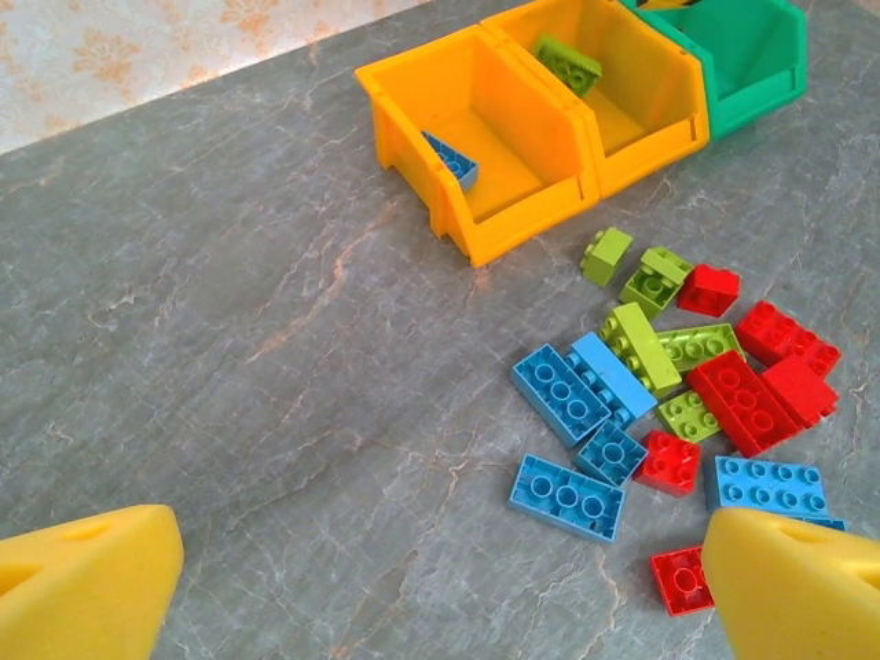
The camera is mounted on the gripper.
If the arm picks up objects in order from the left of the image to the right, which does it grab first, the blue lego at column 787, row 488 or the light blue plastic brick at column 557, row 495?
[a] the light blue plastic brick [b] the blue lego
Answer: [a]
Quick one: tapping the light blue plastic brick at column 557, row 495 to move it farther from the blue lego at column 787, row 488. left or right side, as seen in the image?
[a] left [b] right
Answer: [b]
